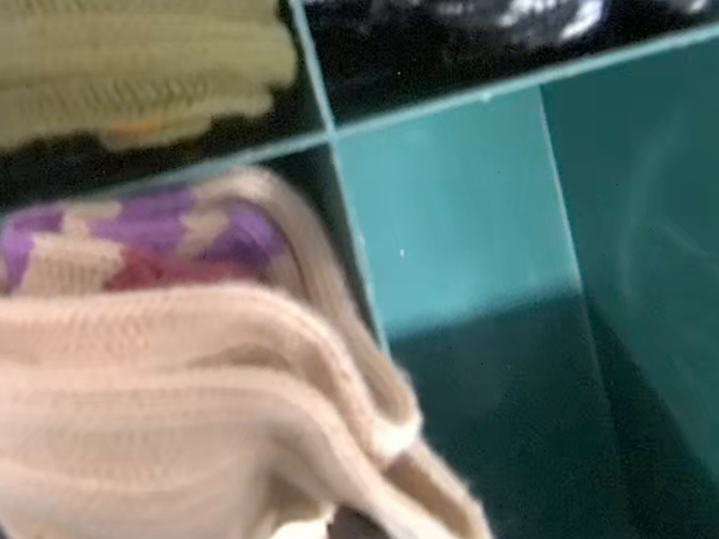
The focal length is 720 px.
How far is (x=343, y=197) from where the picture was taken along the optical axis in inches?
3.73

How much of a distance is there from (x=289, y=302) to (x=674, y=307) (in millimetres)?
86

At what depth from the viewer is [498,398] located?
0.587 ft

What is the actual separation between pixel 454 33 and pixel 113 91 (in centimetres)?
5.1

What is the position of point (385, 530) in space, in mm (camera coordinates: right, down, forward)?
(2, 28, 94)

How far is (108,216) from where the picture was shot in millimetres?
83

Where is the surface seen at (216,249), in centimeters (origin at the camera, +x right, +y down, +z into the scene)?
(-1.8, -0.2, 8.8)

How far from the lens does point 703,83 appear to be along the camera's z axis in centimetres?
11.6

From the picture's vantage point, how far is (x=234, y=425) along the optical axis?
7.8 cm

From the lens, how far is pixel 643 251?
147 mm

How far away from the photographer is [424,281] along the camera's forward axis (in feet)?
0.554

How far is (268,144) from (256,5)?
1.8 centimetres

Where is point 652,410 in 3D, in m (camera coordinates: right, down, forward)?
(0.053, 0.023, 0.164)

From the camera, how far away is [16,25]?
2.79 inches

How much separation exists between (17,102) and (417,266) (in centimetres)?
10.6

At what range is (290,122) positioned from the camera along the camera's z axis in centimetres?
9.3

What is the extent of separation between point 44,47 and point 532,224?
121mm

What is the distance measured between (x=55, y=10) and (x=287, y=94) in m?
0.032
